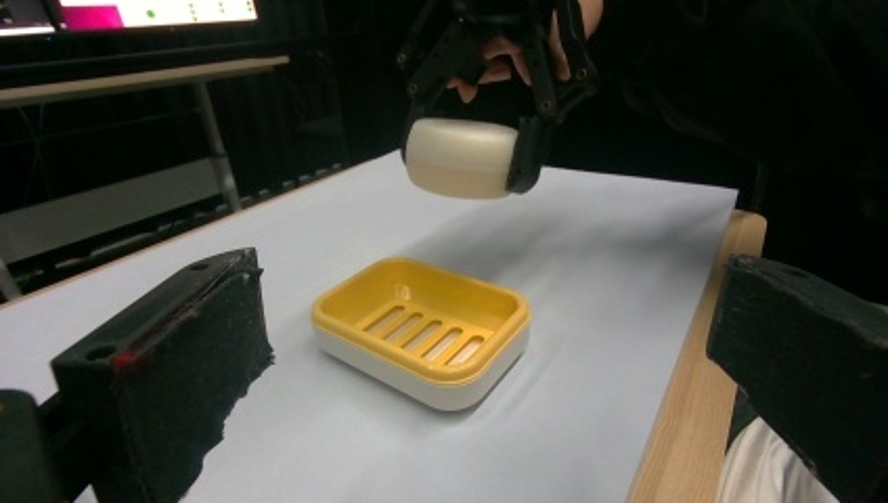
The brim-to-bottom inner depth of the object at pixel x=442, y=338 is 0.03 meters.
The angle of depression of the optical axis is 27 deg.
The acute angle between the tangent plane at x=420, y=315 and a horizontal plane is 8 deg.
